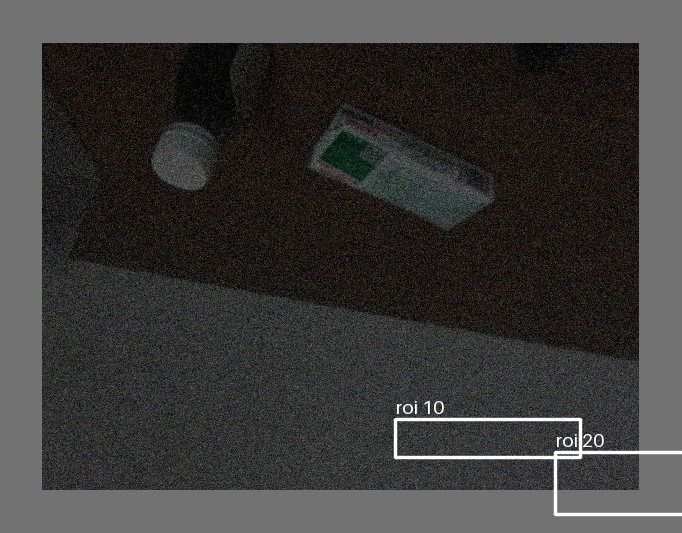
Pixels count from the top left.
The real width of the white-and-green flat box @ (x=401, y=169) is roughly 4.9cm.
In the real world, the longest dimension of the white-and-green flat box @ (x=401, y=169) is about 12.4cm.
